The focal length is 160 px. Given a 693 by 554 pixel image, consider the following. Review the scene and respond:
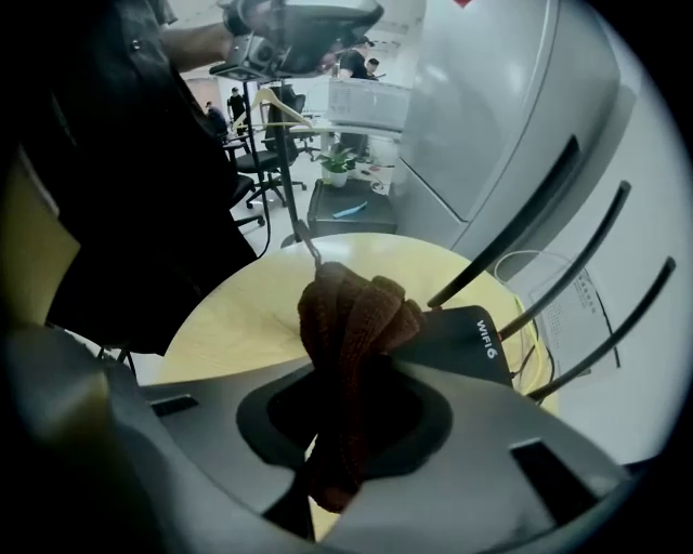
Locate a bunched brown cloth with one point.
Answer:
(355,325)

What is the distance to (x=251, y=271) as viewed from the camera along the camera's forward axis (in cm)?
21.0

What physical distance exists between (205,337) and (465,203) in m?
0.600

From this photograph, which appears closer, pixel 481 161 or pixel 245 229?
pixel 481 161

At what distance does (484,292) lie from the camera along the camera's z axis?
224mm

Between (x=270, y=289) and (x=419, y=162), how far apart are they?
653mm

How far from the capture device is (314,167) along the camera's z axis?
205.3cm

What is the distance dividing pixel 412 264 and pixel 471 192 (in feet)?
1.020

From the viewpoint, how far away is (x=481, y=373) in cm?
11.3

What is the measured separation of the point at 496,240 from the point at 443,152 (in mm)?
481

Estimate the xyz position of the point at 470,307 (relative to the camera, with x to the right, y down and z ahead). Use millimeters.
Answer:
(134, 38, 151)

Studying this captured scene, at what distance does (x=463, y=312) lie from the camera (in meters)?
0.148

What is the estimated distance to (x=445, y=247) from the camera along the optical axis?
1.564 feet

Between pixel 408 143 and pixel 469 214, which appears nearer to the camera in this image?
pixel 469 214

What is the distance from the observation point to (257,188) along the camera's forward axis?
5.305 ft

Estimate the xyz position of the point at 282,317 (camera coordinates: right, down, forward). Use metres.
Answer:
(-0.077, 0.052, 0.179)

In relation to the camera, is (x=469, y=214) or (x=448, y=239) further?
(x=448, y=239)

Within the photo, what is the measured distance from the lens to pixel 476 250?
0.513 meters
